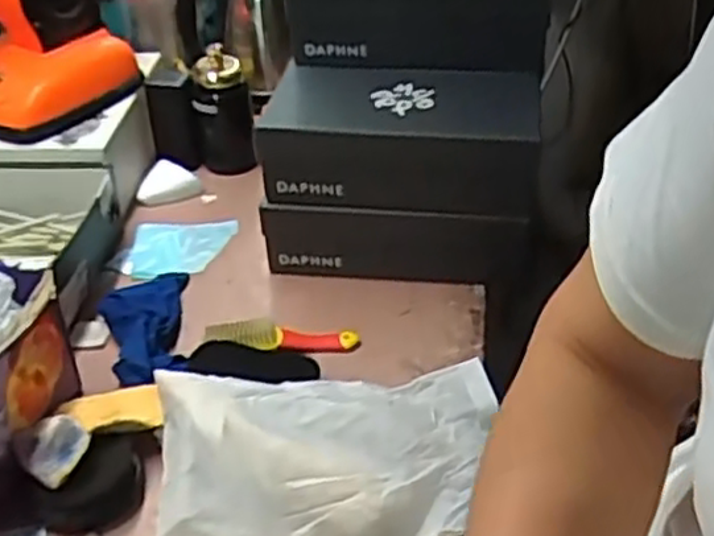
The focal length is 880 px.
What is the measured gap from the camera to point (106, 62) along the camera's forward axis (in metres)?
1.157

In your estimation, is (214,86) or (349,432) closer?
(349,432)

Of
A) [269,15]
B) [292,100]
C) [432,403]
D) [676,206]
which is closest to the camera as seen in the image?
[676,206]

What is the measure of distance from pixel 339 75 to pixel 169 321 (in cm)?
34.2

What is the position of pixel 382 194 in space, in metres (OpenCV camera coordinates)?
(0.027, -0.078, 0.942)

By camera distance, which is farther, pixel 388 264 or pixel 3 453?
pixel 388 264

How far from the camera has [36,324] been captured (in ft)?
2.487

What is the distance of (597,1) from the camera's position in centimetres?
124.3

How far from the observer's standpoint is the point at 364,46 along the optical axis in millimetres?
1020

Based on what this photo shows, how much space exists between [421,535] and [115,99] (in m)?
0.773

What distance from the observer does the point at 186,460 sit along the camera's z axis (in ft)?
2.272

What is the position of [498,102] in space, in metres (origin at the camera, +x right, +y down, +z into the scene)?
(0.155, -0.182, 0.963)

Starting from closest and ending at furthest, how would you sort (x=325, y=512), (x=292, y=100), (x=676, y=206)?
(x=676, y=206)
(x=325, y=512)
(x=292, y=100)

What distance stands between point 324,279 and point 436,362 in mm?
186

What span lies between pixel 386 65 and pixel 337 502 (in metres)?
0.538

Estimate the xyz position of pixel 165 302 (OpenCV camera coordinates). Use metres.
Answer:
(-0.207, 0.038, 0.960)

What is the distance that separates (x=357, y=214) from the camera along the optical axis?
0.958 meters

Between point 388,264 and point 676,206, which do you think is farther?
point 388,264

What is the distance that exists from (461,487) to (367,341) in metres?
0.257

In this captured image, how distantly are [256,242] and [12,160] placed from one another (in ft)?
0.978

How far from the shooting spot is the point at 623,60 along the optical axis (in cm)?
131.5

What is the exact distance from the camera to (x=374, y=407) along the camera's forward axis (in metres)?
0.734

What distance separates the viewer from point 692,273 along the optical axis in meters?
0.314
